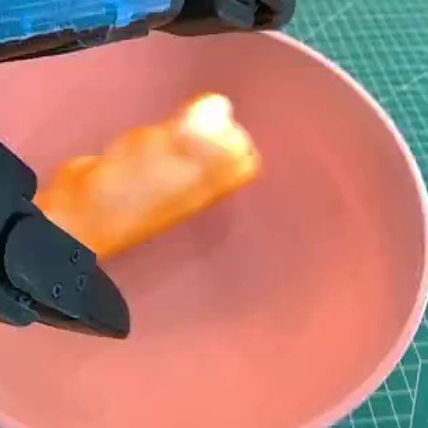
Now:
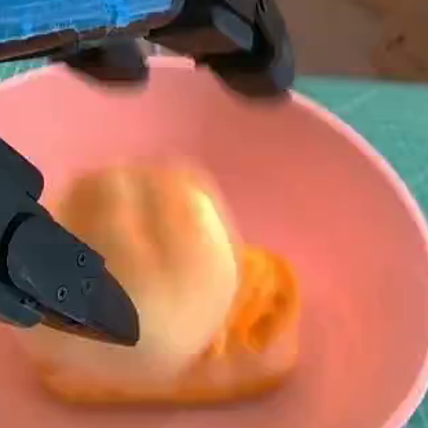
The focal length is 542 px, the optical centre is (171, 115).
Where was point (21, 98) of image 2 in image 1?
[19, 74]
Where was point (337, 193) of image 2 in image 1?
[334, 128]
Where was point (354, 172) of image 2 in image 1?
[348, 109]
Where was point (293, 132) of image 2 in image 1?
[287, 72]
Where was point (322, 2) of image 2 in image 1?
out of view
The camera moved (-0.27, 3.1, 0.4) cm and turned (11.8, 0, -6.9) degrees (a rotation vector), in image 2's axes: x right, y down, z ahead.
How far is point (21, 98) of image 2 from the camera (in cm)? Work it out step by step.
Same point in image 1: (19, 74)
Lens distortion: small
Without the rotation = (19, 74) rotated by (-11.8, 0, 6.9) degrees = (18, 168)
Disparity in y = 168 - 98 = 70 px
Pixels from centre = 168 - 115 = 53 px
Depth = (focal length * move down - pixels from centre * move ahead) / disparity = (542 * 3.1 - 53 * 0.4) / 70 = (1680.2 - 21.2) / 70 = 1659 / 70 = 23.7 cm
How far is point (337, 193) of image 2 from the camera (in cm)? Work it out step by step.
Same point in image 1: (334, 128)
Lens distortion: small
Without the rotation = (334, 128) rotated by (-11.8, 0, 6.9) degrees = (329, 262)
Disparity in y = 262 - 193 = 69 px
Pixels from centre = 262 - 115 = 147 px
Depth = (focal length * move down - pixels from centre * move ahead) / disparity = (542 * 3.1 - 147 * 0.4) / 69 = (1680.2 - 58.8) / 69 = 1621.4 / 69 = 23.5 cm
